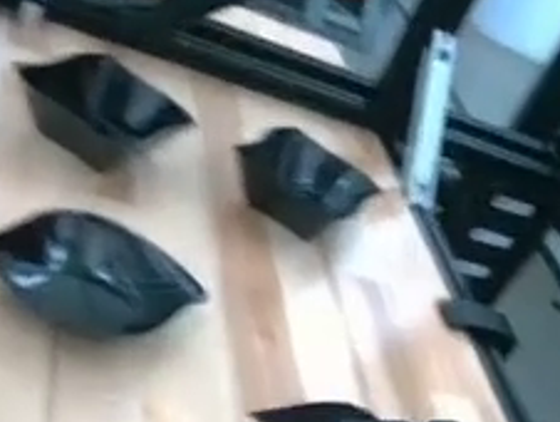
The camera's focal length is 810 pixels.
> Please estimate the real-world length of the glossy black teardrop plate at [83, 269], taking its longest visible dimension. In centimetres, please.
9 cm.
